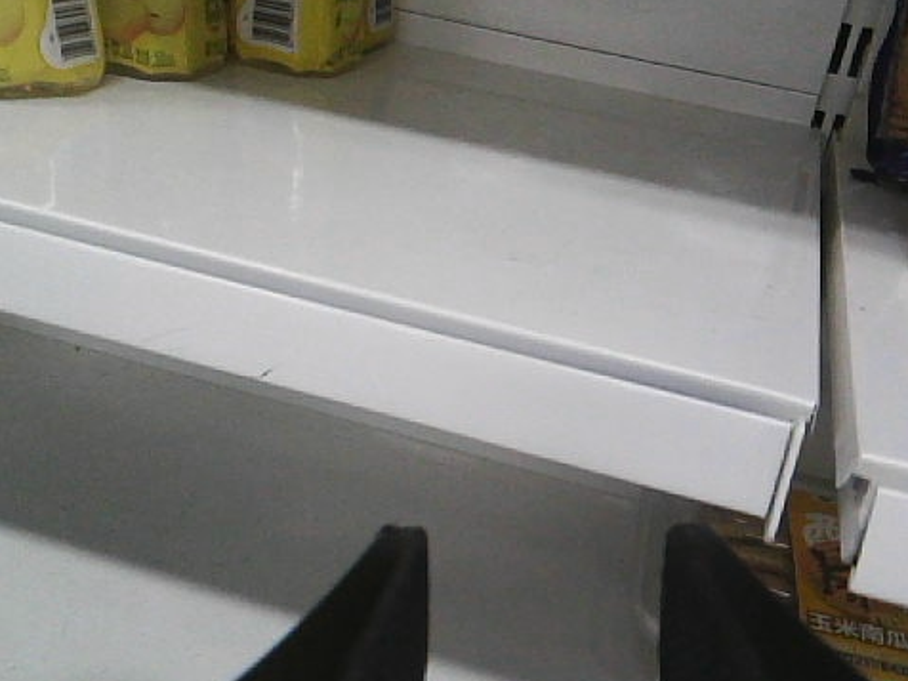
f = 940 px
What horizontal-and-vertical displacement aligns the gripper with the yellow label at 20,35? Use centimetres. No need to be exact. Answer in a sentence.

Jog 20 cm to the left and 6 cm up.

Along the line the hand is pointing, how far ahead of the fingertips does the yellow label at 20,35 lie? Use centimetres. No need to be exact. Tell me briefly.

About 30 cm, forward only.

